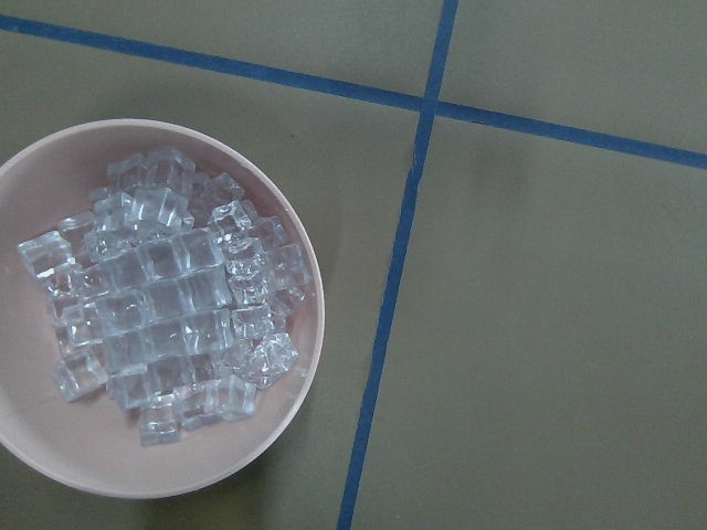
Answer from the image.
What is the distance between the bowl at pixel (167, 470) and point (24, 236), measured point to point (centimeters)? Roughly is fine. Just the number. 16
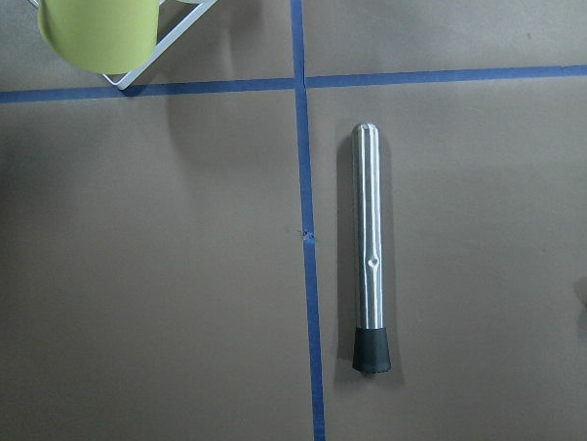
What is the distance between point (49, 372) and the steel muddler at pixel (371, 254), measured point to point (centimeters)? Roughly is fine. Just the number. 29
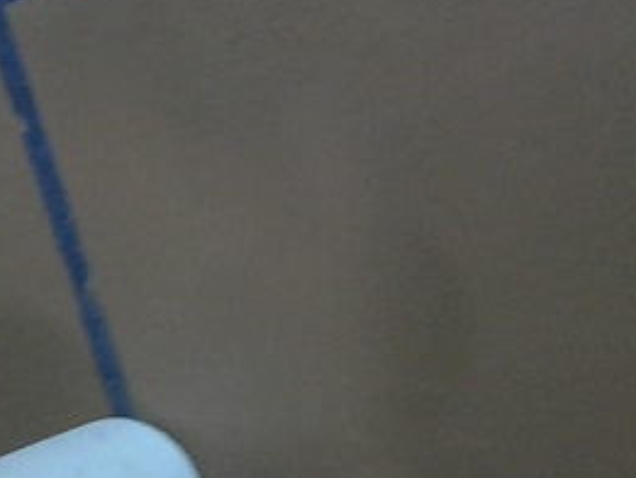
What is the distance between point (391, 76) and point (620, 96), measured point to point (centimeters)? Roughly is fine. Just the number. 7
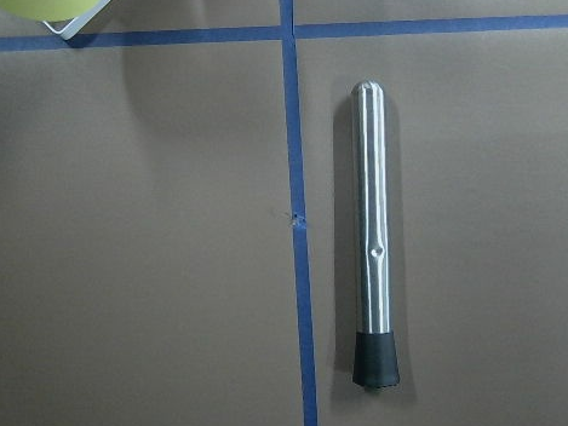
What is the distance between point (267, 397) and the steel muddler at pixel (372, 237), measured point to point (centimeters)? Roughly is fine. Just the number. 13
